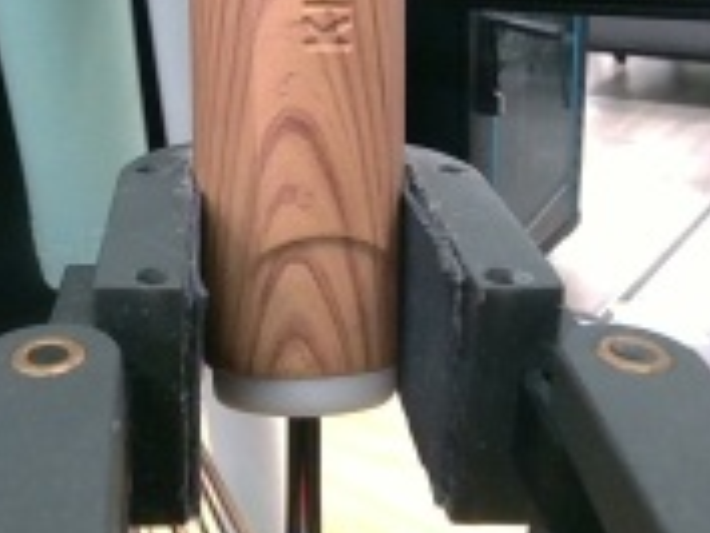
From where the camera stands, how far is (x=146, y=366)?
0.076 metres

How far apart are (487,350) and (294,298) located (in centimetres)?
2.3

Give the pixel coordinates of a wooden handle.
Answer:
(294,18)

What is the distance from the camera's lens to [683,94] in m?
3.361

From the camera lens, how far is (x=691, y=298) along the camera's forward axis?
2.035 metres

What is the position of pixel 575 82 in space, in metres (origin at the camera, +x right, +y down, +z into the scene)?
(0.505, -0.432, 2.079)

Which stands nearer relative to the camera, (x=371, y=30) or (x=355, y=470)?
(x=371, y=30)

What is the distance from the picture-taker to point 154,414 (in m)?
0.078

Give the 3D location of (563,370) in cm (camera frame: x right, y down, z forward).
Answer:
(1.7, 0.8, 7.4)

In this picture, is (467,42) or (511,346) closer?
(511,346)

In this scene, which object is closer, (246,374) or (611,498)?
(611,498)

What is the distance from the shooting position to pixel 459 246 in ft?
0.272

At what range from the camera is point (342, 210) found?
0.092m

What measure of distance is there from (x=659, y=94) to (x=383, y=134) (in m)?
3.533

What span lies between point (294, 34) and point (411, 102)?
60.04 inches

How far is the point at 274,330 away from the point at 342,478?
465 millimetres

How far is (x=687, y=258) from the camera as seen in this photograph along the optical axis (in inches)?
86.63

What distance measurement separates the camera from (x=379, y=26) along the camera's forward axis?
3.61 inches
